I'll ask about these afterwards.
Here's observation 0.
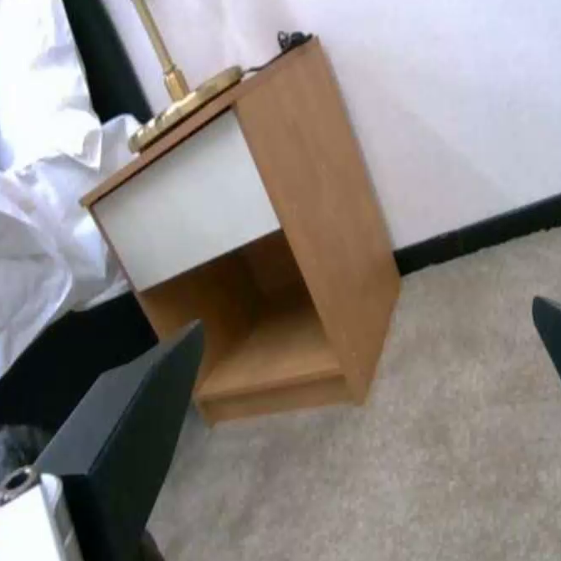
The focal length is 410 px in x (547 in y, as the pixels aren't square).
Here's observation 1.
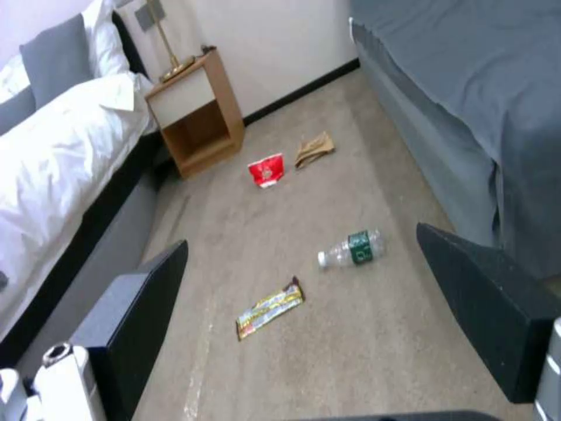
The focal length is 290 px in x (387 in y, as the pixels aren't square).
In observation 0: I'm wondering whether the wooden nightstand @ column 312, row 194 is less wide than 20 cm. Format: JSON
{"answer": false}
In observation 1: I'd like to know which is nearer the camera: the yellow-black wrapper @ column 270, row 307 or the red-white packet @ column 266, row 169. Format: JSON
{"answer": "yellow-black wrapper"}
